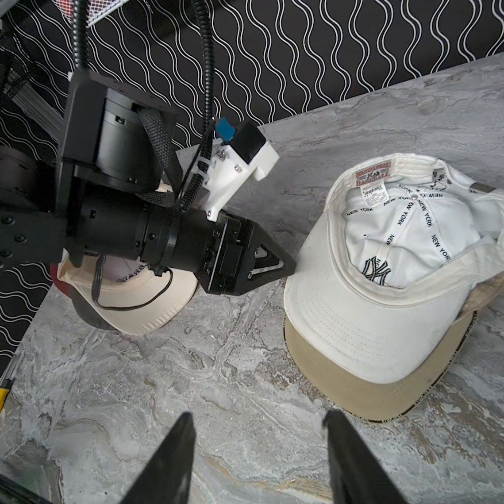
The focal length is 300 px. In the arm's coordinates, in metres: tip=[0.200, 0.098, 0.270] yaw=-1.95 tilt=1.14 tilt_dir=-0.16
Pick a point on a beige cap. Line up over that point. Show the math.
Beige cap: at (380, 402)
Going straight down, the gripper lands at: (376, 472)
Error right in the picture ≈ 0.019 m
Error up in the picture ≈ 0.052 m
Picture right, in the arm's axes = (cos(yaw), sin(yaw)) = (cos(-1.95), sin(-1.95)) = (-0.370, -0.929)
Picture up, in the arm's axes = (-sin(yaw), cos(yaw)) = (0.929, -0.370)
Move = error right * picture right + error up * picture up = 0.019 * (-0.370, -0.929) + 0.052 * (0.929, -0.370) = (0.041, -0.037) m
Goal = tip + move = (0.200, 0.098) + (0.041, -0.037) = (0.241, 0.061) m
Length of the move = sqrt(0.041^2 + (-0.037)^2) = 0.055 m
Lined up already (within 0.02 m)? 0.055 >= 0.02, so no
